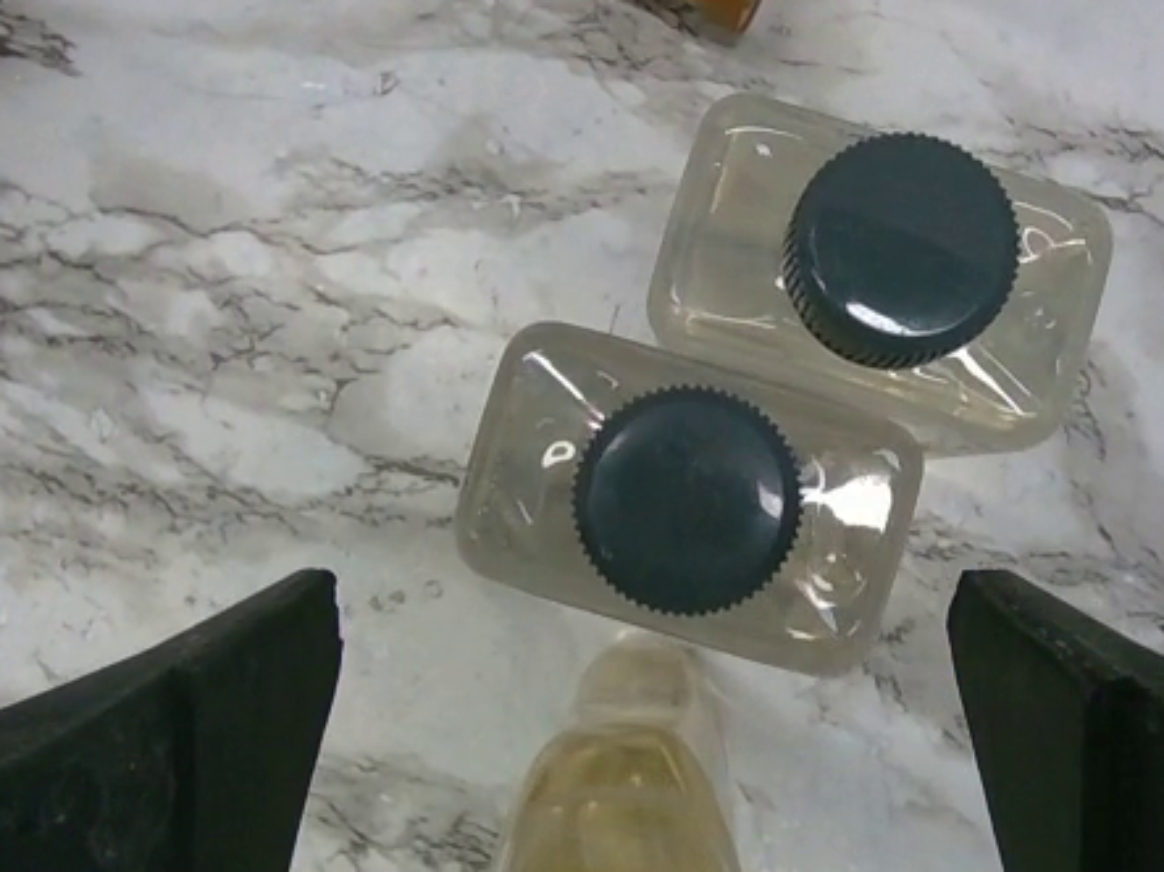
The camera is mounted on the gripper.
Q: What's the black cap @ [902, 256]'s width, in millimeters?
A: 36 millimeters
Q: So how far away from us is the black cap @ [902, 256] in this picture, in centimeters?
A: 16 centimeters
